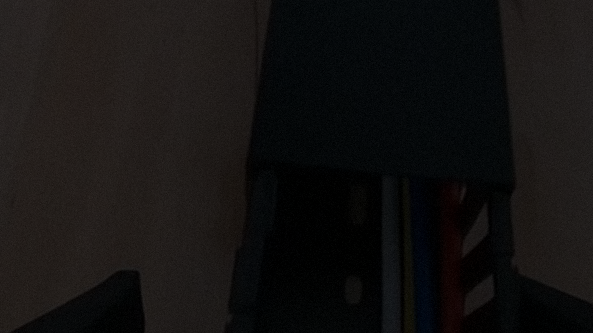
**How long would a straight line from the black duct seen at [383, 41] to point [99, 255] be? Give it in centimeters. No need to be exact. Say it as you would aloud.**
nine centimetres

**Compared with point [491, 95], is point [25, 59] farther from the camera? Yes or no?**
yes

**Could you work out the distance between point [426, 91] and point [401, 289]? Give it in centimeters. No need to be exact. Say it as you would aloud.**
four centimetres

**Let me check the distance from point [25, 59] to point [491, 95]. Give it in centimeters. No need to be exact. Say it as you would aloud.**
fourteen centimetres

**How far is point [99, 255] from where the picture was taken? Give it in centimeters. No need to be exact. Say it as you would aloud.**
fourteen centimetres

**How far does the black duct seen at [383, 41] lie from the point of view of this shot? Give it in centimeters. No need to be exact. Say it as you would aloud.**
twelve centimetres

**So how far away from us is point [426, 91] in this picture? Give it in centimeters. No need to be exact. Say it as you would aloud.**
eleven centimetres

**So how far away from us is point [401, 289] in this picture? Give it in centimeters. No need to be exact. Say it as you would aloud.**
eleven centimetres

